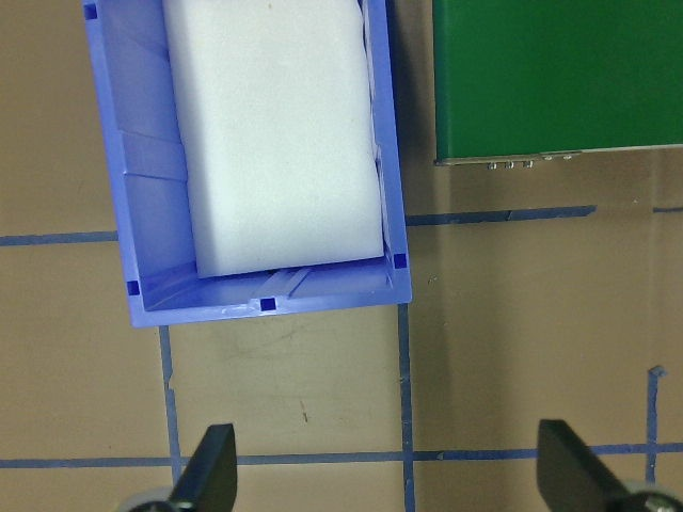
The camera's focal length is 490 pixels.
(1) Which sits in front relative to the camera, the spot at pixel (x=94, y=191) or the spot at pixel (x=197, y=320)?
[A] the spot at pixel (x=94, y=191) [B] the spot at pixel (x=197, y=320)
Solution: B
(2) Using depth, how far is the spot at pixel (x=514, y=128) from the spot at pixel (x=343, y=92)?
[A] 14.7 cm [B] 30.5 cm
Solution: A
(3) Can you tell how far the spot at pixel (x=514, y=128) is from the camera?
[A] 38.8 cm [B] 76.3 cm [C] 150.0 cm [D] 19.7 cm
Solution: A
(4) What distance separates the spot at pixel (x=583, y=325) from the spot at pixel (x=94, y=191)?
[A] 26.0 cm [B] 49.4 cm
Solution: B
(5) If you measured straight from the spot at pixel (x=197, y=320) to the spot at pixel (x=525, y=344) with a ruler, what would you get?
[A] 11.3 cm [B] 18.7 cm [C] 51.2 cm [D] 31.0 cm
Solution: D
